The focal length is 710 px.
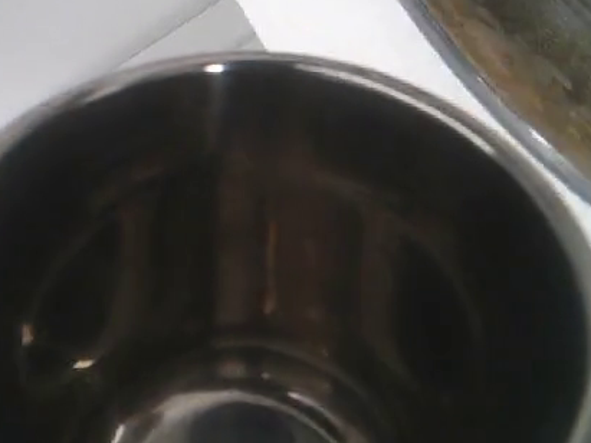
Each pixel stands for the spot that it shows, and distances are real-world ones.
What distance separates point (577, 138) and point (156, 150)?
12.1cm

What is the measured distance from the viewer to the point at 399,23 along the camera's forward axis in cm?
30.0

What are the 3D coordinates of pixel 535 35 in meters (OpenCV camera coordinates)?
(0.063, -0.049, 0.189)

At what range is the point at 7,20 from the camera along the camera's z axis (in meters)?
0.80

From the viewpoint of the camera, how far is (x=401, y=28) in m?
0.30

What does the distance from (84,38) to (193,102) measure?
31.51 inches

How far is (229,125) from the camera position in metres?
0.10

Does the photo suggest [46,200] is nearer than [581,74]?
Yes

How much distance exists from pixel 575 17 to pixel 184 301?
0.431 ft

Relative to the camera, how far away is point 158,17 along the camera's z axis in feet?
2.85

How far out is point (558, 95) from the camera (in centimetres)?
18.7

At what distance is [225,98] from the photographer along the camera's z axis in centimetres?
10.2

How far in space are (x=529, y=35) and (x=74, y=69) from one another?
74.1cm

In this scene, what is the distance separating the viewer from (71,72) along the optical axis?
0.83 metres

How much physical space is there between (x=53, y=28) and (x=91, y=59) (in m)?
0.06

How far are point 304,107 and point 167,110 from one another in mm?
20

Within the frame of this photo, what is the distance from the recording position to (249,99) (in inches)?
4.03

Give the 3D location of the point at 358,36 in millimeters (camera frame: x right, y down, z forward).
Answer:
(31, -89, 339)

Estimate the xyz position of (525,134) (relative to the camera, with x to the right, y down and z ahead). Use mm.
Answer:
(58, -22, 186)
